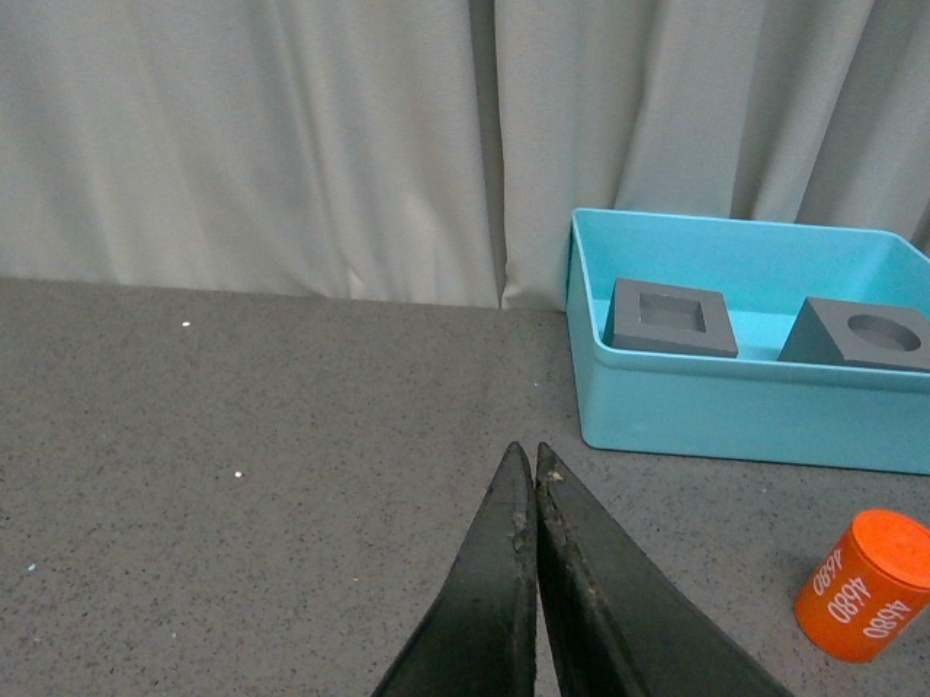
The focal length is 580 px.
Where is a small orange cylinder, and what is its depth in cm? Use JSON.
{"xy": [866, 591], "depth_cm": 29.5}
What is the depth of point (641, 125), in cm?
50.2
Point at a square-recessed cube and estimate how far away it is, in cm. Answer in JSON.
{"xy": [660, 318], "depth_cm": 46.6}
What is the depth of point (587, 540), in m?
0.074
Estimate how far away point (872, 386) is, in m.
0.384
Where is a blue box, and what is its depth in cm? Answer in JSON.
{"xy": [744, 407], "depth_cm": 40.7}
